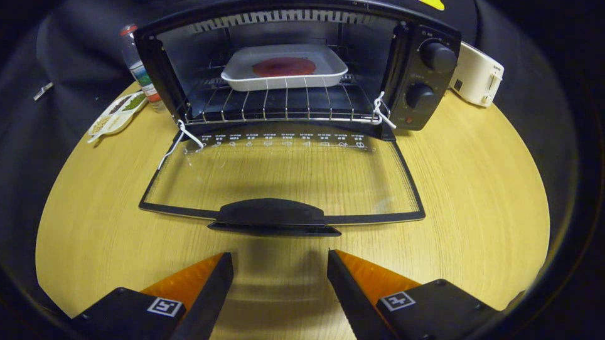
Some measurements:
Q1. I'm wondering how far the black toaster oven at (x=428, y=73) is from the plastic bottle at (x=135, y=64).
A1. 39.9 centimeters

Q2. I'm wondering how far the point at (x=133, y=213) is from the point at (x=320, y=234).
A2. 23.3 centimeters

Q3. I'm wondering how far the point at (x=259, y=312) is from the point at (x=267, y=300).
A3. 1.6 centimeters

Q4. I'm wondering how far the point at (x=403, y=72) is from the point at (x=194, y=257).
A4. 30.8 centimeters

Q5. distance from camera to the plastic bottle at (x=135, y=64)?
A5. 19.6 centimeters

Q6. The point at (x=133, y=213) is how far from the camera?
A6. 19.3 centimeters

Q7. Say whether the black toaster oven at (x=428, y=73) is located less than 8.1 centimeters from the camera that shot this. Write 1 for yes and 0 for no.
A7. 0

